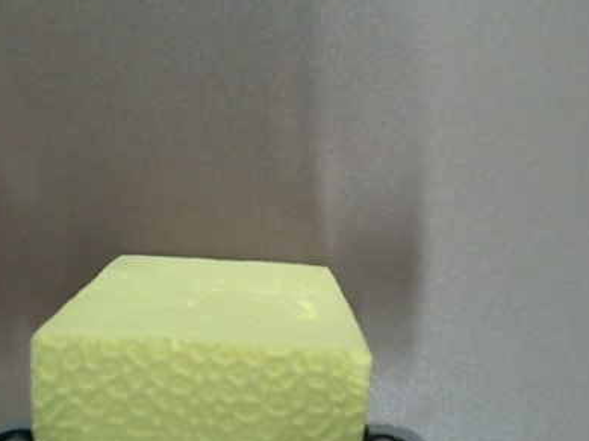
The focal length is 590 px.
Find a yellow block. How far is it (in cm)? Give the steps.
Position in the image: (203, 385)
Edge pixels: (32, 400), (367, 400)
Size in the image = 367 - 32 = 335 px
Physical size ~ 5.9 cm
Depth = focal length * physical size / size in the image = 590 * 5.9 / 335 = 10.4 cm
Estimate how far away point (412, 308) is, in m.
0.16
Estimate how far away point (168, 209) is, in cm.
16.4
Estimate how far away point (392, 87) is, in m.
0.16
